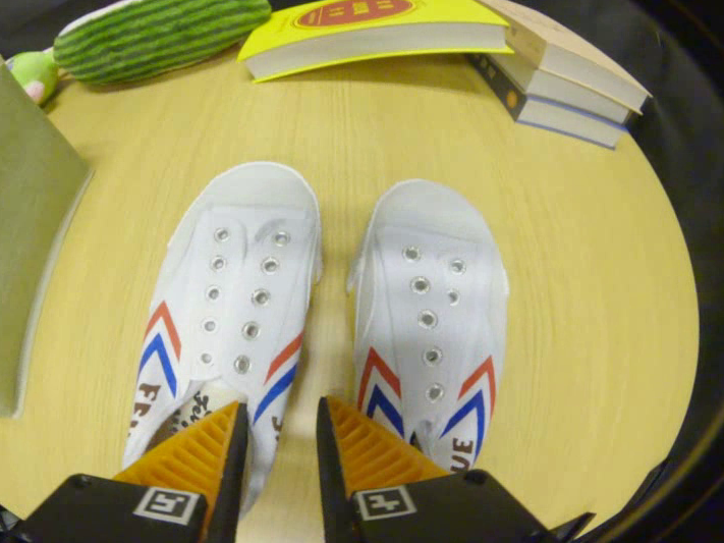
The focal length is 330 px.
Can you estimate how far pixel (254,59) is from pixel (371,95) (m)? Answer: 0.126m
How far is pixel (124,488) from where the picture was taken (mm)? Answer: 49mm
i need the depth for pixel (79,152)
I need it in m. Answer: 0.221m
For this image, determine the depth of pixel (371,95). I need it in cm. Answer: 28.4cm
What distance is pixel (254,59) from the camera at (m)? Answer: 0.250m
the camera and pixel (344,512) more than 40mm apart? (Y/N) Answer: Y
